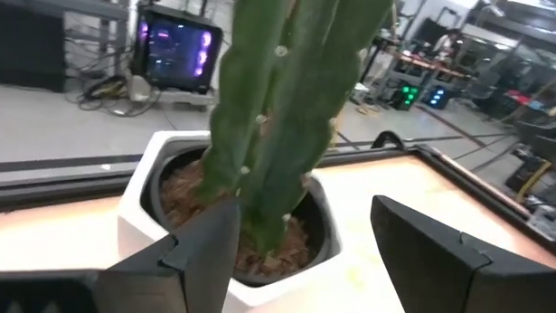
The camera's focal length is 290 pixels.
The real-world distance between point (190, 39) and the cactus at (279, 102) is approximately 91.2 inches.
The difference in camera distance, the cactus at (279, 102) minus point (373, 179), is -17.7 inches.
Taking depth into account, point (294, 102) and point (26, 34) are 92.9 inches apart.
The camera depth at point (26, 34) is 70.0 inches.
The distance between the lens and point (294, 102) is 4.8 inches.
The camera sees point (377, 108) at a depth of 175.8 inches.
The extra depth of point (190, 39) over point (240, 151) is 80.2 inches.
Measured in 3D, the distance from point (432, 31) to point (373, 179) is 194.8 inches.
